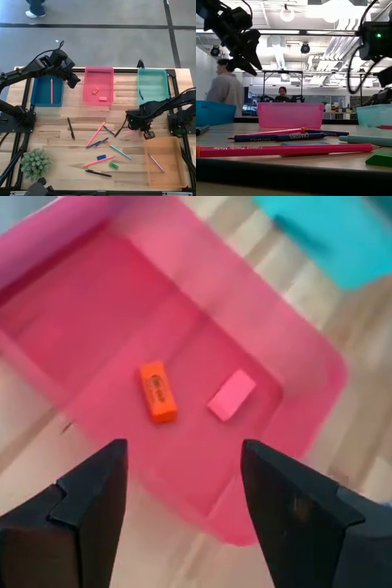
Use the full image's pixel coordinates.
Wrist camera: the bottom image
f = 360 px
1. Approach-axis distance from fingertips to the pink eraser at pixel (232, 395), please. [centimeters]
20.4 centimeters
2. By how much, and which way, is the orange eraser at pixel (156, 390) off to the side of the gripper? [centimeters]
1.2 centimeters to the left
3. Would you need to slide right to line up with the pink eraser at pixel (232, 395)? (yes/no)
yes
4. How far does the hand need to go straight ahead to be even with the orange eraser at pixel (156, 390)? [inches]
7.1 inches
